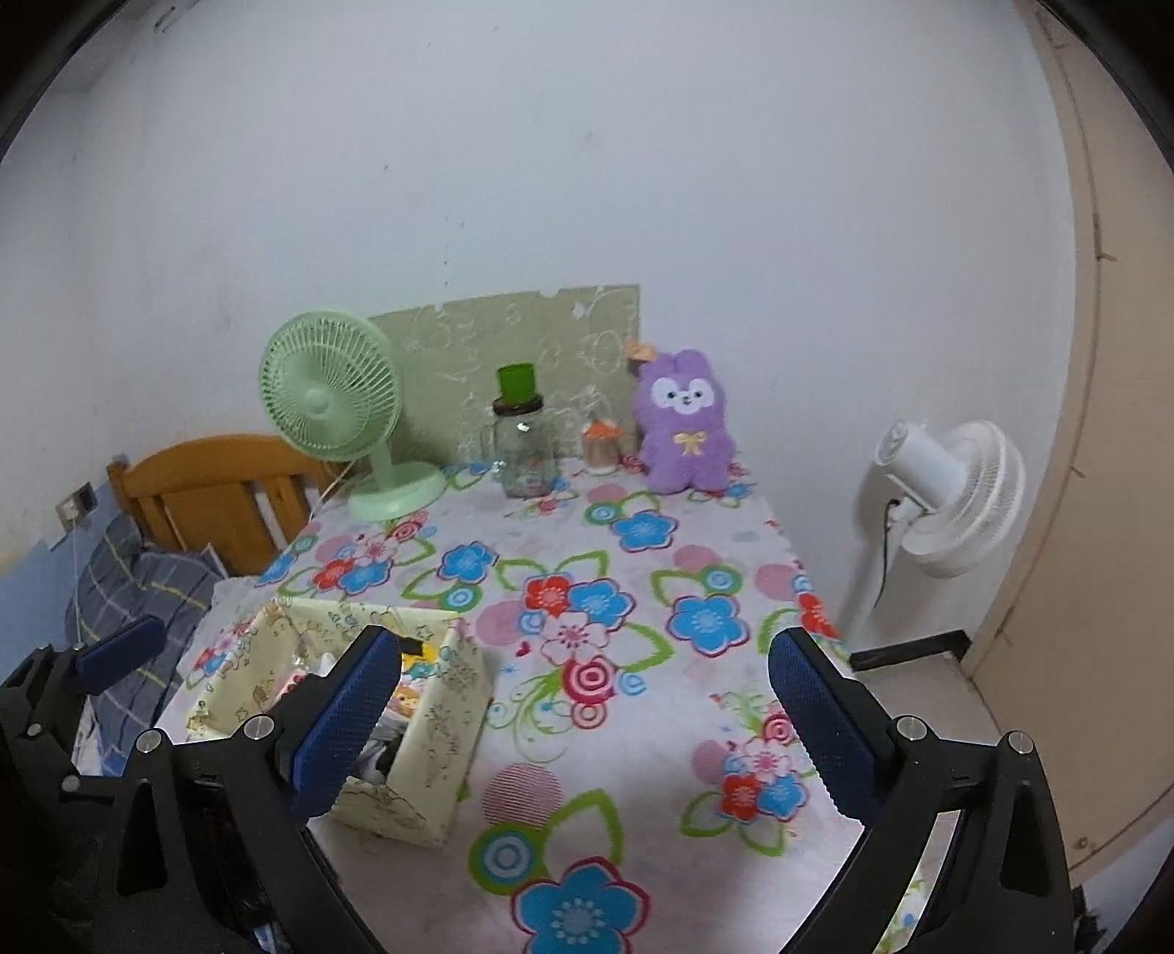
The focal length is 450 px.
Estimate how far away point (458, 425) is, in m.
0.76
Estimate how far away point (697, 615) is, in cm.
42.6
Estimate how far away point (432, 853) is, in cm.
23.0
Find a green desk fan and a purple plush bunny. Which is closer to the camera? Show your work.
Green desk fan: at (332, 389), depth ≈ 49.2 cm
Purple plush bunny: at (679, 405), depth ≈ 61.9 cm
Depths: 49.2 < 61.9
Closer to the camera: green desk fan
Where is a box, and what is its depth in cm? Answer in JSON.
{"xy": [413, 809], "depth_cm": 20.2}
